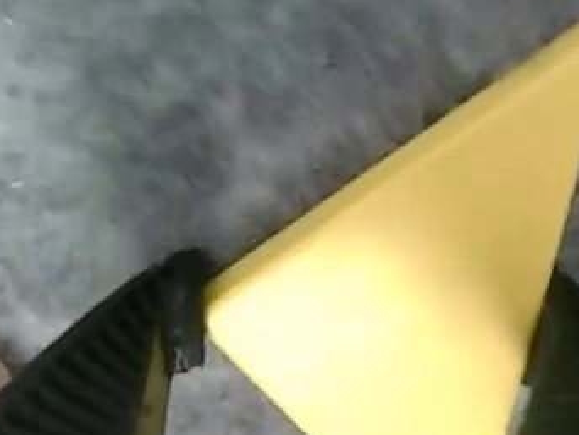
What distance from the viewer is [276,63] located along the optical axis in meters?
0.103

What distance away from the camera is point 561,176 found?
99 mm

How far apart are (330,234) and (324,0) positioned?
31mm

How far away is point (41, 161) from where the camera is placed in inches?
4.44

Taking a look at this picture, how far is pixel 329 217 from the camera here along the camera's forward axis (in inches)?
4.08

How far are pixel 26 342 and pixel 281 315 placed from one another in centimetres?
4.8

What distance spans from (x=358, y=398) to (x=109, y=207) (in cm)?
4.6

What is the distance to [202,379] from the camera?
0.437 feet

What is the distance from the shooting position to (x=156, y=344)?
105mm

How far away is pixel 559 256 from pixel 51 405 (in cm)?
7.5

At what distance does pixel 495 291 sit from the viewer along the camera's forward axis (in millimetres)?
106

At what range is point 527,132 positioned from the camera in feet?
0.317

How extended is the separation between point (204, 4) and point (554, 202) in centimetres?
5.3

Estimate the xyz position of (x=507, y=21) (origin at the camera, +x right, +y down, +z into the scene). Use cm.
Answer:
(2.8, -2.5, 9.8)

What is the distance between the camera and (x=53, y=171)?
4.47 inches

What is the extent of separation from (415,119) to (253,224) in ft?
0.095

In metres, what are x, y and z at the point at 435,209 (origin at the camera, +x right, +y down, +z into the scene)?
(0.019, -0.001, 0.101)

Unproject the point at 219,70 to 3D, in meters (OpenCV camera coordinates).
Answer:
(-0.010, -0.020, 0.104)
